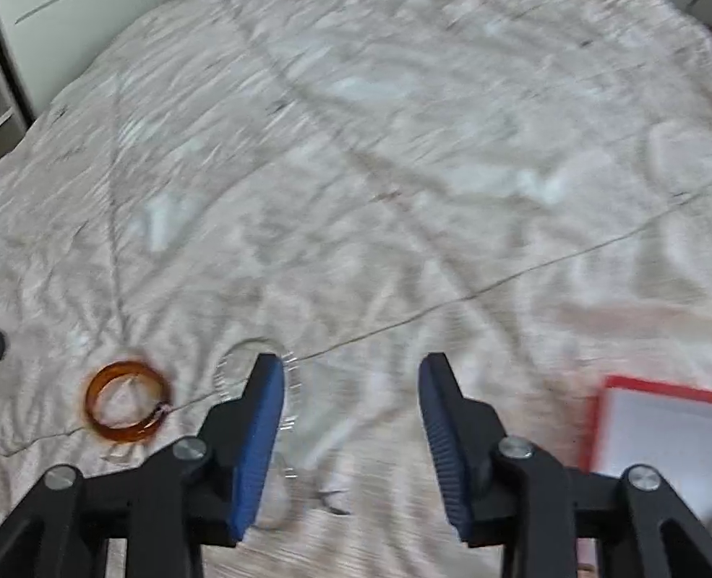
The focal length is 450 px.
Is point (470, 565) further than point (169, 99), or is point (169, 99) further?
point (169, 99)

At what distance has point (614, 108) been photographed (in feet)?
1.78

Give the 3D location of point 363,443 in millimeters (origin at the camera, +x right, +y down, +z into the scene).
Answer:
(5, 105, 286)

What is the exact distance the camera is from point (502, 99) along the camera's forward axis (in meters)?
0.55

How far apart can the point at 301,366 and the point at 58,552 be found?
28.1 cm

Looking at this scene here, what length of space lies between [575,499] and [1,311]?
1.725ft

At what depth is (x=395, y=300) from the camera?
0.36m

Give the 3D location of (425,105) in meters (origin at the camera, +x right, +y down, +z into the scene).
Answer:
(0.094, -0.245, 0.553)

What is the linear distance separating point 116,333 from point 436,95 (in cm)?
50.4

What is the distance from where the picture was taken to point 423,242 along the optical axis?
39.5 cm

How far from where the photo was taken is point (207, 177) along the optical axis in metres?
0.48

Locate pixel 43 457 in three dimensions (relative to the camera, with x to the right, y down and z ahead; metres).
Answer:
(-0.256, 0.147, 0.282)

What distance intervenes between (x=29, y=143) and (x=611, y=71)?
110.2 centimetres

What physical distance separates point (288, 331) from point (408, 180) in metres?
0.21

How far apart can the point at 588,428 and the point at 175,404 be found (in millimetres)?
307

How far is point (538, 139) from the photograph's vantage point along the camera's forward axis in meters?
0.48

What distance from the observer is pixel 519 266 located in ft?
1.20

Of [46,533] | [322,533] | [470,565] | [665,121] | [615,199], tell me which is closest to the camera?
[46,533]

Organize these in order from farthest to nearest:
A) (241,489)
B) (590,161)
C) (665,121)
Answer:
(665,121) → (590,161) → (241,489)

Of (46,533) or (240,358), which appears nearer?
(46,533)

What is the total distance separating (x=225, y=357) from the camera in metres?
0.34

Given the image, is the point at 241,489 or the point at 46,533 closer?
the point at 46,533

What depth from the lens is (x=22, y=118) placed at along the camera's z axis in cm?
95.6
